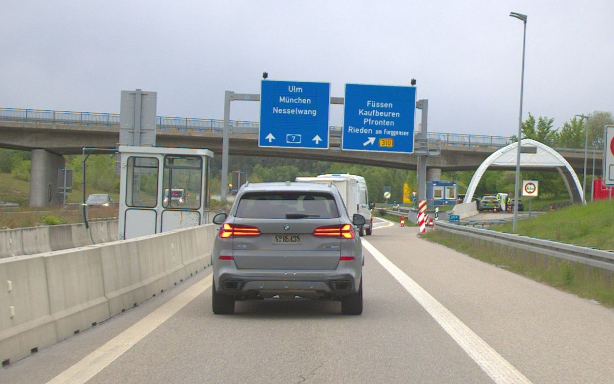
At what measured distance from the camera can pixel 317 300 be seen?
2083 centimetres

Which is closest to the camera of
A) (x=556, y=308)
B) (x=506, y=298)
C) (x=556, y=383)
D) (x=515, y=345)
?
(x=556, y=383)

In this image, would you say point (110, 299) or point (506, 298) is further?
point (506, 298)

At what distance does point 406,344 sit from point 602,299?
9.22 meters

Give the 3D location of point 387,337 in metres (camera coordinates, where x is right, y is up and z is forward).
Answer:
(0.89, -1.60, 17.84)

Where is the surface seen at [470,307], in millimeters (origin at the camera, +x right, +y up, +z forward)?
(2322, -1626, 22879)

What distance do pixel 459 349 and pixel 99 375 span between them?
437 centimetres

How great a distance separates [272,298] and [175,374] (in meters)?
6.77

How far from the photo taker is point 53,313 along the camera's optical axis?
16273 millimetres

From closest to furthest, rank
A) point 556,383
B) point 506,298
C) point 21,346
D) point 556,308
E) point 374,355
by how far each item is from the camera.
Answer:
point 556,383 < point 21,346 < point 374,355 < point 556,308 < point 506,298

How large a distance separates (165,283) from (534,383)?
11.9 metres

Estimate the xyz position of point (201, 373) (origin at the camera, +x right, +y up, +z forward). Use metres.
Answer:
(-0.92, -1.57, 14.08)

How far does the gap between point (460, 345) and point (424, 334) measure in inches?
52.5

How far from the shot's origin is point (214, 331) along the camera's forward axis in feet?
60.6

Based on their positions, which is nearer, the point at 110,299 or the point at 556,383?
the point at 556,383

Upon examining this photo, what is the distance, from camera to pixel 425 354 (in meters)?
16.0

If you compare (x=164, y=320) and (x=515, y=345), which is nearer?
(x=515, y=345)

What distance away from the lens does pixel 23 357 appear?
14659mm

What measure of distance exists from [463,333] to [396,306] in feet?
14.6

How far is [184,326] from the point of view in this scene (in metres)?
19.3

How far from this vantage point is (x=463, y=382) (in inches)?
538

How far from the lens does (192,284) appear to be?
1103 inches

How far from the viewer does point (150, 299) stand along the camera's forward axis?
74.7 ft
